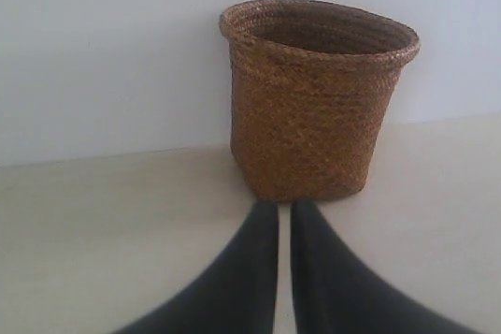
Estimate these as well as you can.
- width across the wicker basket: 8.0 in
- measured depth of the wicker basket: 19.1 in
